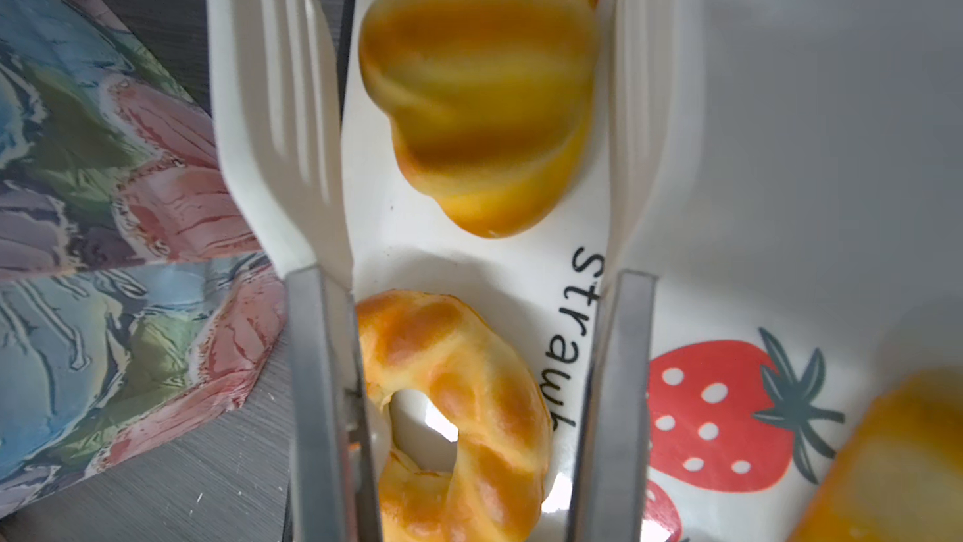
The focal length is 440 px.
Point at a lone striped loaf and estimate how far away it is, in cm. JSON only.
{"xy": [479, 67], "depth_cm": 11.3}
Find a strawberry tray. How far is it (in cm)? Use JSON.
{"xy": [827, 143], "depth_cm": 11.4}
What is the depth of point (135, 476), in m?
0.308
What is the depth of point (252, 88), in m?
0.075
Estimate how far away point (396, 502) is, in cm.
17.1
